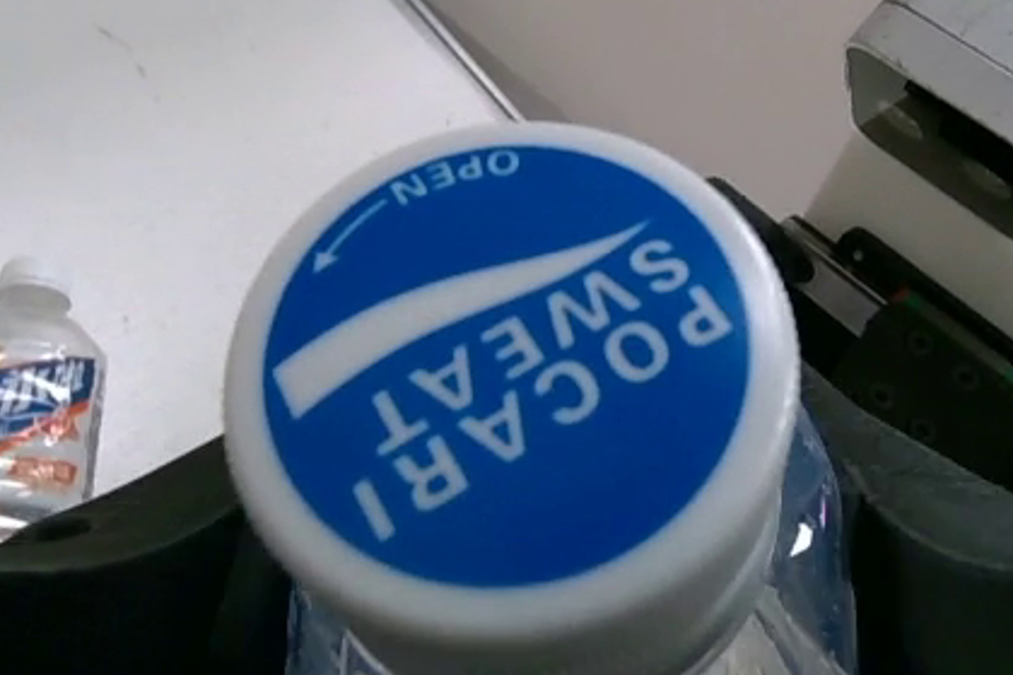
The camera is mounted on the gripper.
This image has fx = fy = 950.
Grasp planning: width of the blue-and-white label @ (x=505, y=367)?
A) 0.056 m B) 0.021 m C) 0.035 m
C) 0.035 m
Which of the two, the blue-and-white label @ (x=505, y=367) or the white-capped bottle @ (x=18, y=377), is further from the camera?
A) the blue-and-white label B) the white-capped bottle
B) the white-capped bottle
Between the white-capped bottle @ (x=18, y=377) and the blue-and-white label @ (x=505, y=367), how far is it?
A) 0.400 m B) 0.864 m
A) 0.400 m
